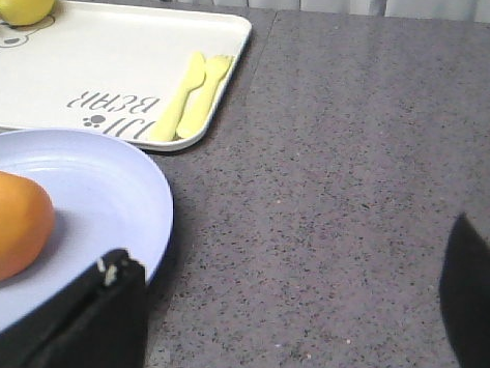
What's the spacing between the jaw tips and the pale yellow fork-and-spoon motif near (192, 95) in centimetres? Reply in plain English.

The fingertips are 40.3 cm from the pale yellow fork-and-spoon motif near (192, 95).

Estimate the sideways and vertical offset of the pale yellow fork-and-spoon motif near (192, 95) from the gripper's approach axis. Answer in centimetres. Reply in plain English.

To center the pale yellow fork-and-spoon motif near (192, 95) on the tool axis, the gripper moves 9.2 cm to the left and 6.3 cm down.

